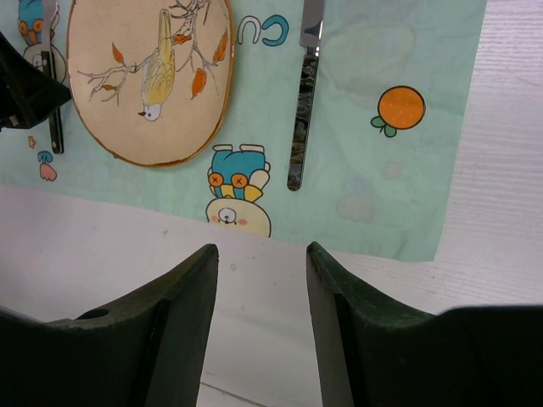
(1) how far away is the plate at x=151, y=63 from the camera in this shot
Measure in m. No need to be exact.
Solution: approximately 0.33 metres
(2) Is the separation between the knife at x=304, y=119 and the tool tip below 0.3 metres?
Solution: yes
(3) How far apart sideways are the gripper tips and the plate at x=151, y=63, and in what direction in m? No need to be exact.
Solution: left: 0.11 metres
